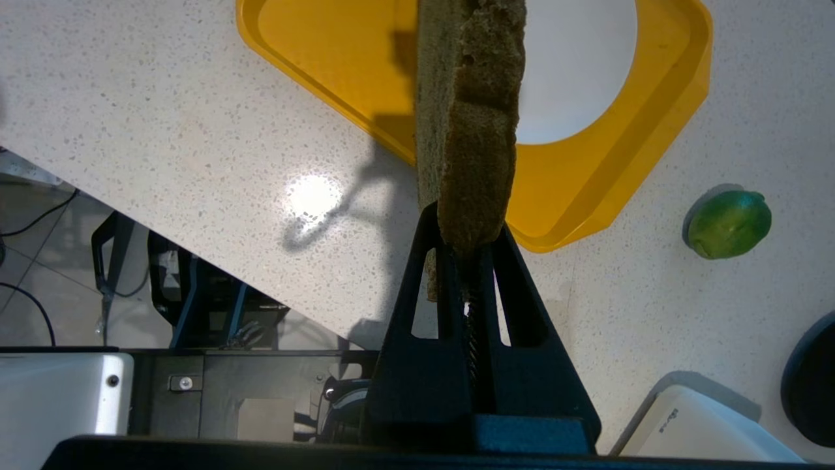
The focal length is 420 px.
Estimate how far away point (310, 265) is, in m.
0.433
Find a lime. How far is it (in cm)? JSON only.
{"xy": [729, 222], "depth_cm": 42.6}
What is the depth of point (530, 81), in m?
0.405
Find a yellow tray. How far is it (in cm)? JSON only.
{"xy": [586, 196], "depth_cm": 44.7}
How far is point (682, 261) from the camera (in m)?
0.493
